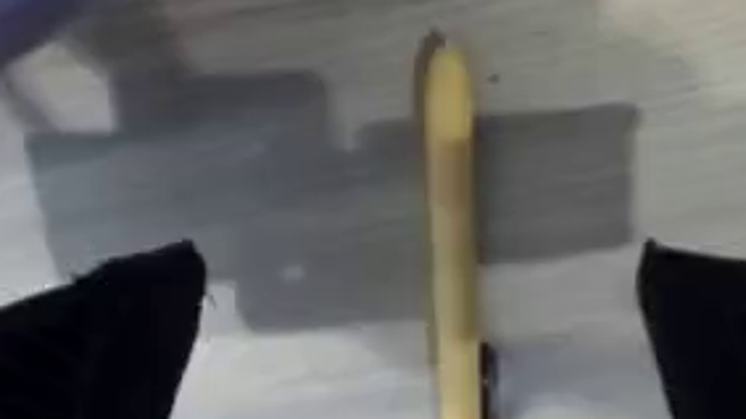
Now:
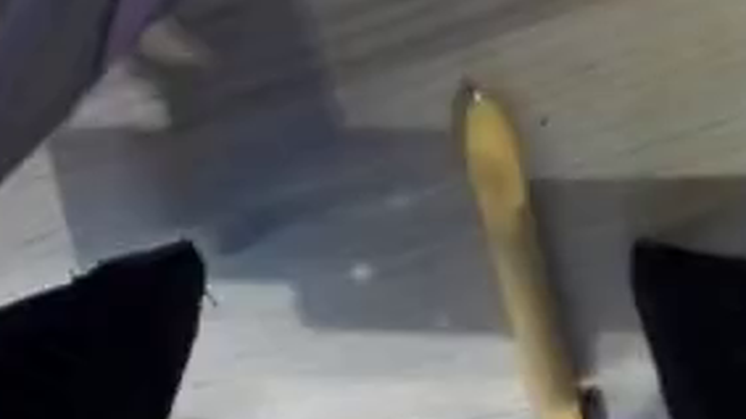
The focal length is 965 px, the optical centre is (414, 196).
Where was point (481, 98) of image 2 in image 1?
[448, 44]
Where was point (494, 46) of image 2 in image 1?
[465, 1]
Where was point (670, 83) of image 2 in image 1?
[607, 56]
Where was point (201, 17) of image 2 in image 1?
out of view
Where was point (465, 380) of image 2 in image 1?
[375, 327]
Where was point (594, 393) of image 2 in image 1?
[493, 346]
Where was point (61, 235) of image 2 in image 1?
out of view
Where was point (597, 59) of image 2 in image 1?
[550, 26]
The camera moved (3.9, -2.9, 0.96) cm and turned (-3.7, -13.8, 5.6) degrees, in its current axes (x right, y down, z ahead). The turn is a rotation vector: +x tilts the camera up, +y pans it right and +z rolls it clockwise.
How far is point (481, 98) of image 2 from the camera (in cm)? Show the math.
Match in image 1: (448, 44)
Lens distortion: small
Without the rotation = (448, 44) rotated by (3.7, 13.8, -5.6) degrees = (670, -42)
Shift in x = 670 - 481 = 189 px
Pixels from centre = 670 - 414 = 256 px
Depth = (focal length * move right - pixels from centre * move ahead) / shift = (965 * 3.9 - 256 * 0.96) / 189 = (3763.5 - 245.76) / 189 = 3517.74 / 189 = 18.6 cm
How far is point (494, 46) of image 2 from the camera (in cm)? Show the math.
Match in image 1: (465, 1)
Lens distortion: small
Without the rotation = (465, 1) rotated by (3.7, 13.8, -5.6) degrees = (684, -91)
Shift in x = 684 - 494 = 190 px
Pixels from centre = 684 - 414 = 270 px
Depth = (focal length * move right - pixels from centre * move ahead) / shift = (965 * 3.9 - 270 * 0.96) / 190 = (3763.5 - 259.2) / 190 = 3504.3 / 190 = 18.4 cm
